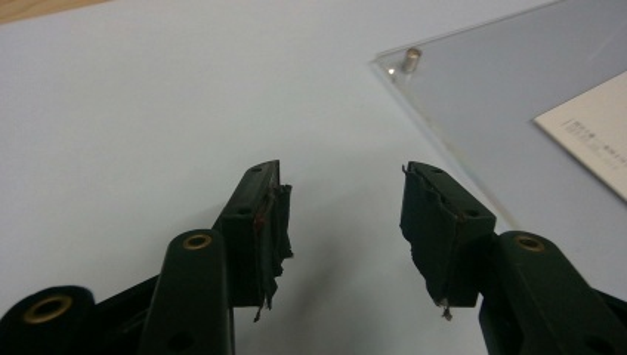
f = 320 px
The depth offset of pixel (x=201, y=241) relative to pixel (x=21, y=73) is -115mm.
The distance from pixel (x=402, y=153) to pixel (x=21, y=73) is 220mm.
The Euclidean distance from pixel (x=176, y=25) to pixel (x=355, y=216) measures 175mm.
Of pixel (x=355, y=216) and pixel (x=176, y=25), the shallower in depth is pixel (x=355, y=216).
